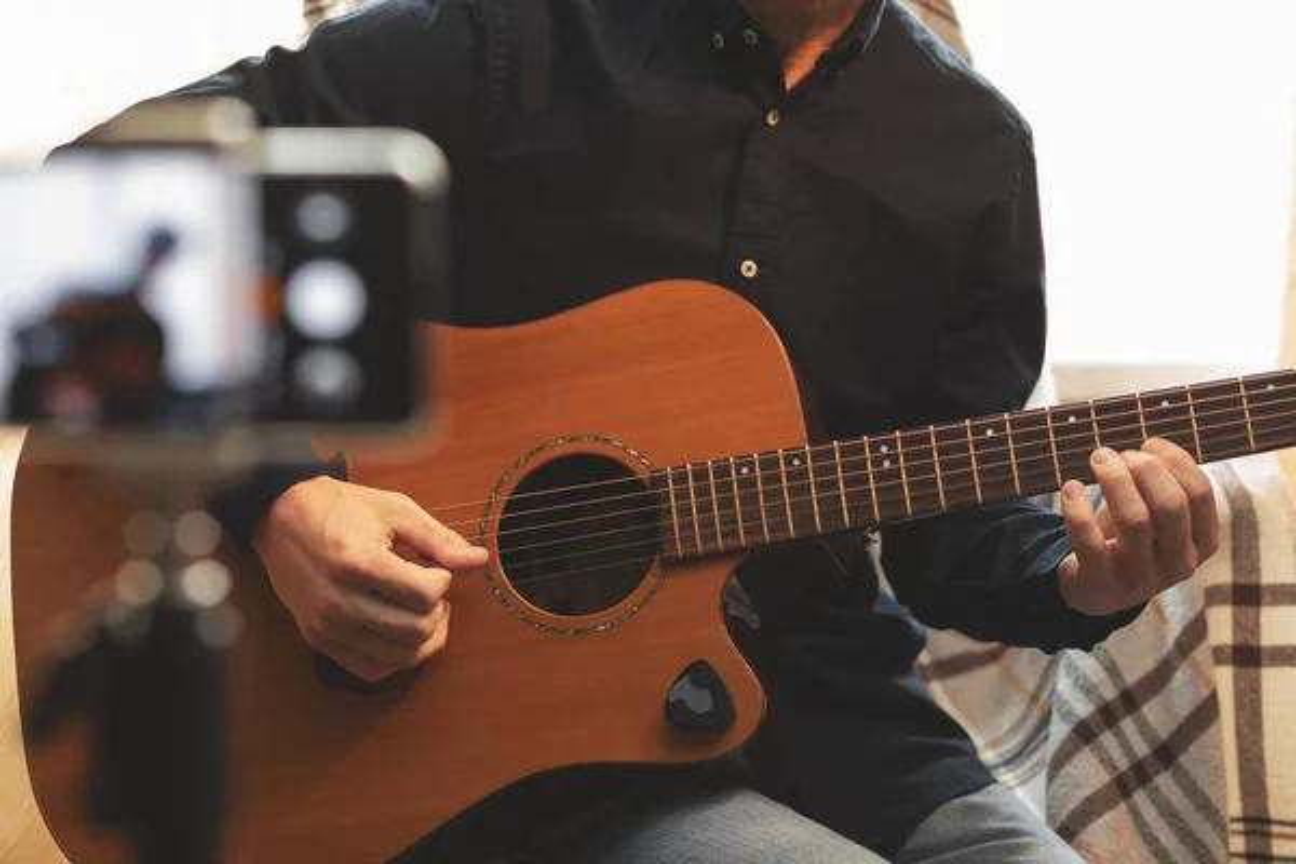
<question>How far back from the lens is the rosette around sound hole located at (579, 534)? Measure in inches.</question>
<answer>The camera is 44.5 in from the rosette around sound hole located at (579, 534).</answer>
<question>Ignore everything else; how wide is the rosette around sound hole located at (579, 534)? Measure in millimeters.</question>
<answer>Close to 104 mm.</answer>
